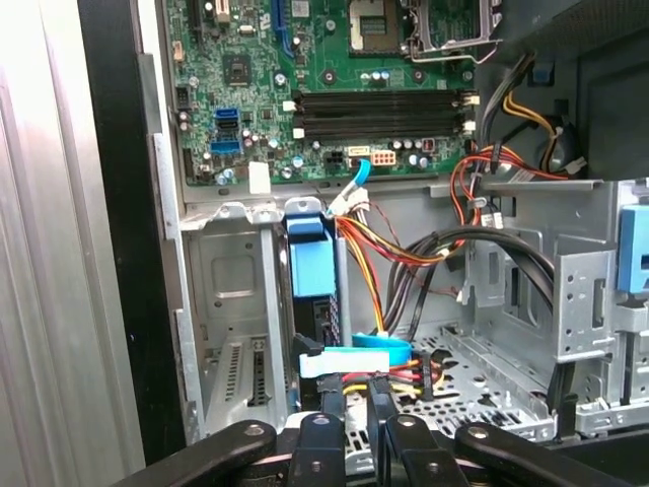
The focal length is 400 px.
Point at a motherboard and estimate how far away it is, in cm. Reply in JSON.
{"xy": [305, 88], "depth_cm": 32.5}
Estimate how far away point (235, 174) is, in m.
0.32
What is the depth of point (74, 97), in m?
0.32
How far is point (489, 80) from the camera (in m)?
0.36
